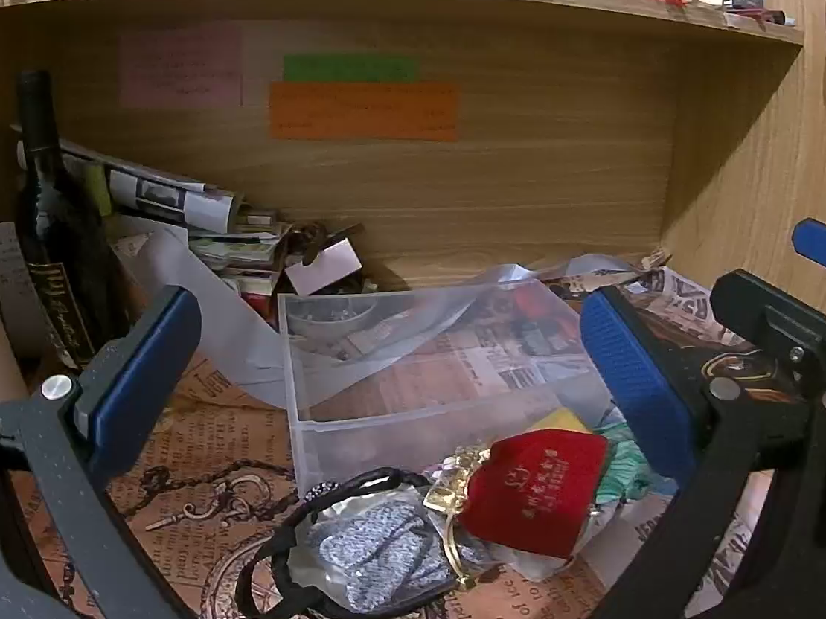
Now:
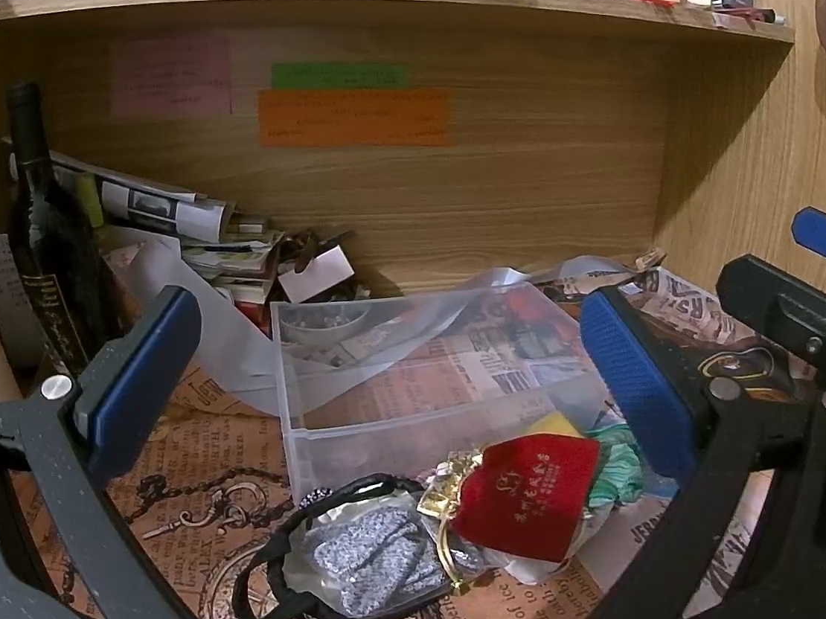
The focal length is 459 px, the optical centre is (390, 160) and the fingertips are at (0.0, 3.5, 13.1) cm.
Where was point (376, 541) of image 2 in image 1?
[383, 536]
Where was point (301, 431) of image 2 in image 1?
[308, 424]
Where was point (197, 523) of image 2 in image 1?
[200, 515]
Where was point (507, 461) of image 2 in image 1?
[514, 456]
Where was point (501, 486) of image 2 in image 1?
[510, 482]
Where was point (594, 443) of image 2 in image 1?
[601, 440]
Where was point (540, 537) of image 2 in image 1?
[547, 533]
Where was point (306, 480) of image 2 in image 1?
[311, 474]
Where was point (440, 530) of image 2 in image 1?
[447, 525]
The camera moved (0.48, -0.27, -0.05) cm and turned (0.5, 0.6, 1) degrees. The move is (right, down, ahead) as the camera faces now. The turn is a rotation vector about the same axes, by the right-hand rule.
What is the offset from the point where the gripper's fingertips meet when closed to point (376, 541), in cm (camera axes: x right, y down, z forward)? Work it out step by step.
Match in image 1: (383, 536)
Lens distortion: too large to triangulate
Estimated depth ≈ 17.7 cm
Right of the camera ≈ -0.7 cm
Down from the camera ≈ 19.9 cm
Offset = (right, down, depth) − fingertips = (-0.7, 19.9, 17.7) − (0.0, 3.5, 13.1) = (-0.7, 16.4, 4.6) cm
Between the fingers? no
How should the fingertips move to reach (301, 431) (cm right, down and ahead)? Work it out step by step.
Match in image 1: (308, 424)
Lens distortion: too large to triangulate
Estimated depth ≈ 22.8 cm
Right of the camera ≈ -5.1 cm
Down from the camera ≈ 15.7 cm
Offset = (right, down, depth) − fingertips = (-5.1, 15.7, 22.8) − (0.0, 3.5, 13.1) = (-5.1, 12.2, 9.7) cm
Between the fingers? no
